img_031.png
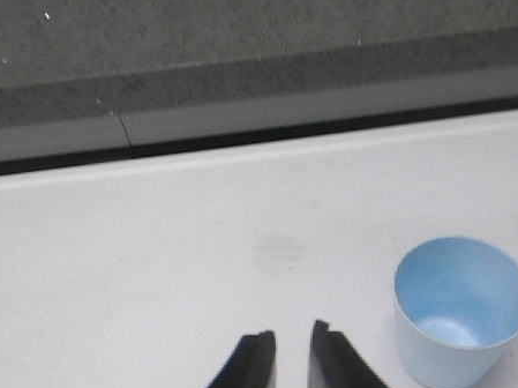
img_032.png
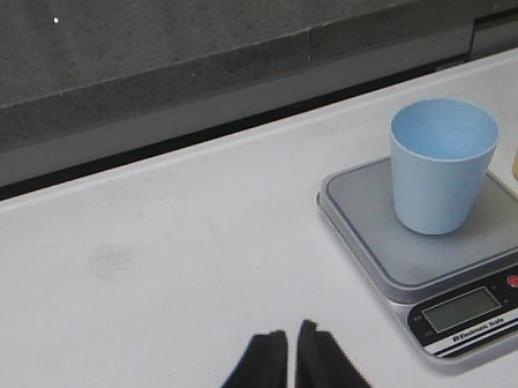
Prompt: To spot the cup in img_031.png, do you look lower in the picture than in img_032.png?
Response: Yes.

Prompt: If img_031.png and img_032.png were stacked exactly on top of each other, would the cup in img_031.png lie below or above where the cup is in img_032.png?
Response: Below.

